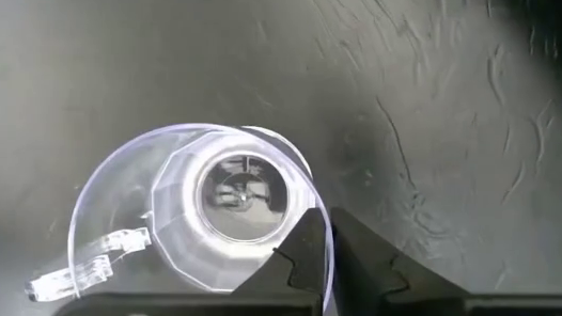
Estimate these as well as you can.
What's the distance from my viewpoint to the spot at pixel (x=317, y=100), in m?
0.173 m

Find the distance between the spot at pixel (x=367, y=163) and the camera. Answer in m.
0.171 m

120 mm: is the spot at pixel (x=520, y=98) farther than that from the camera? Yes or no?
yes

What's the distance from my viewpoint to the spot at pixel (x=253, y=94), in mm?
180 mm

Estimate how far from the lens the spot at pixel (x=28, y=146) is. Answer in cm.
21.2 cm

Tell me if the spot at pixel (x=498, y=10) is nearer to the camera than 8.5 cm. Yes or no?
no

